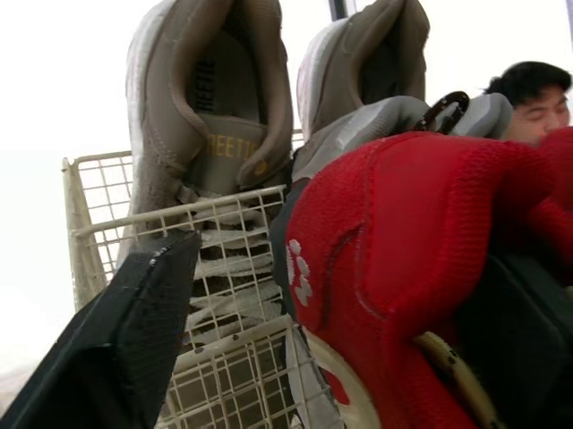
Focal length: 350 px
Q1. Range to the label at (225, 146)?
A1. approximately 192 mm

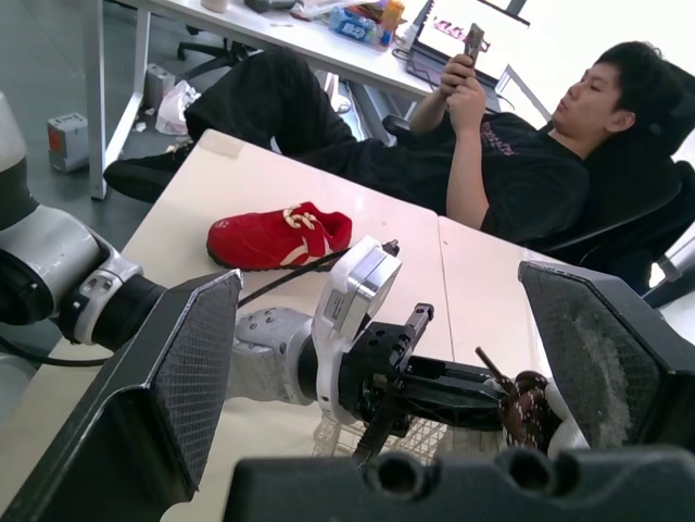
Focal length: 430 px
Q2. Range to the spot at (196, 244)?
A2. approximately 486 mm

